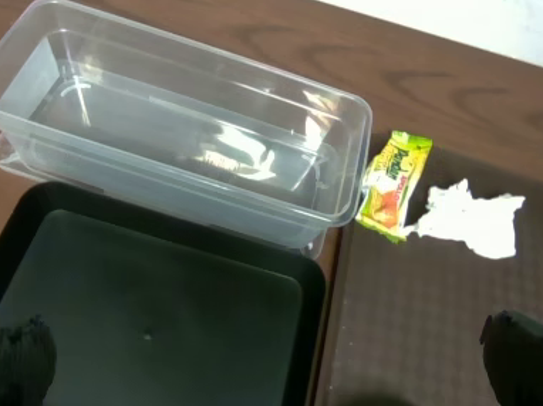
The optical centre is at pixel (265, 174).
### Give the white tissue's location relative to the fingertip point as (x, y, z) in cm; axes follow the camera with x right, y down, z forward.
(20.7, 1.2, 38.4)

